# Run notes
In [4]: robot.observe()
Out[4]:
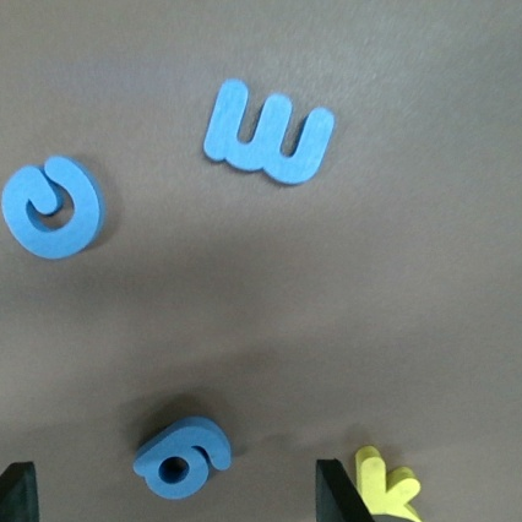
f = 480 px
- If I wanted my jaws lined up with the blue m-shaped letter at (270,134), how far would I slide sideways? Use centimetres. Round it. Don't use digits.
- Right three centimetres.
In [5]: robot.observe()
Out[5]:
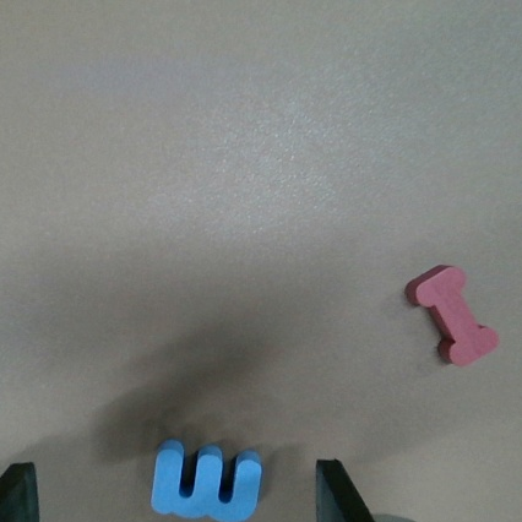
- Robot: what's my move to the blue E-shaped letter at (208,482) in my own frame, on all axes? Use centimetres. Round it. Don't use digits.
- Right one centimetre; down zero centimetres; back zero centimetres.
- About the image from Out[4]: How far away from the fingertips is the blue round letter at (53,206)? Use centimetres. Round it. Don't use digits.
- Ten centimetres.
